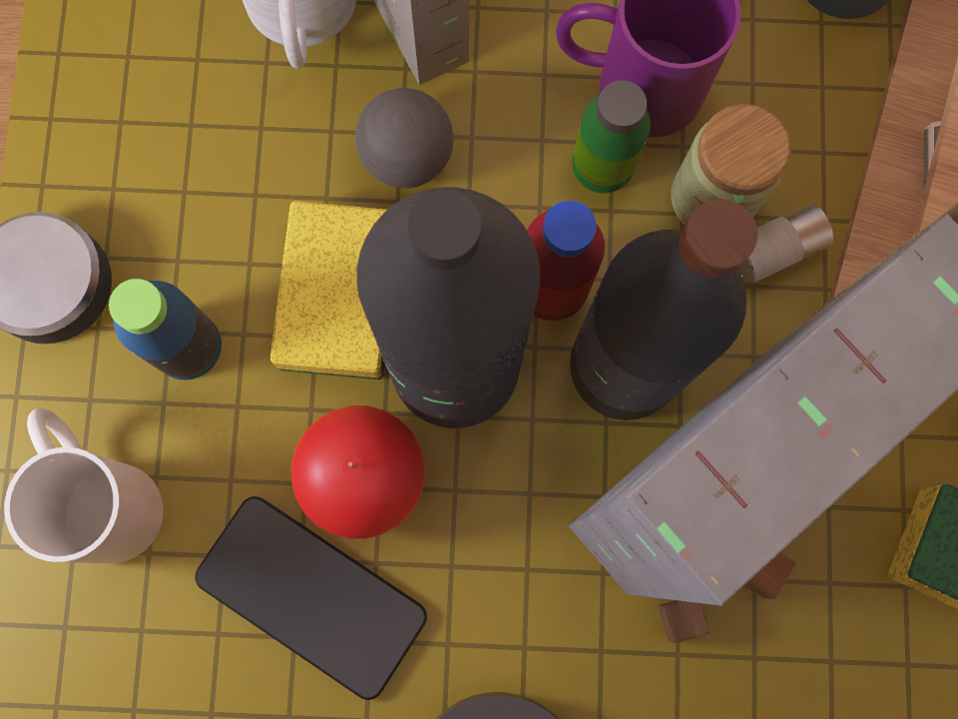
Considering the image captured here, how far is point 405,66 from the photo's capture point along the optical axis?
80.7cm

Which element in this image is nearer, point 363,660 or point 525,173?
point 363,660

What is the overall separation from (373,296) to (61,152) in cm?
38.4

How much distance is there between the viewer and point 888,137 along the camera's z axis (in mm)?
787

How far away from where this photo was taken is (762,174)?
68.8 centimetres

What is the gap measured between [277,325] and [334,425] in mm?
93

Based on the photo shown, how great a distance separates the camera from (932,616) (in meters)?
0.736

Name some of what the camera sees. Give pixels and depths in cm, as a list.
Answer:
- cube (683,620): 71.1 cm

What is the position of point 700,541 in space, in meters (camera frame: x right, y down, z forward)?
(0.091, 0.075, 0.463)

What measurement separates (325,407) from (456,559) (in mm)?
135

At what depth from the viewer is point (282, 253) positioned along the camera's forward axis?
30.71 inches

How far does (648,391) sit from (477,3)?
1.120ft

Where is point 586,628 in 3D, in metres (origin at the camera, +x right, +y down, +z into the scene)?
(0.070, 0.176, 0.733)

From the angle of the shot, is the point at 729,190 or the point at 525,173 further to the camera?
the point at 525,173

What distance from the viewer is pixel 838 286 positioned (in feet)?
2.515

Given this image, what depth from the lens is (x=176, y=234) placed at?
30.79 inches

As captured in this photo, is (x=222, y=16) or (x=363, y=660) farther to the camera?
(x=222, y=16)

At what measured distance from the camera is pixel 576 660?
0.730 meters
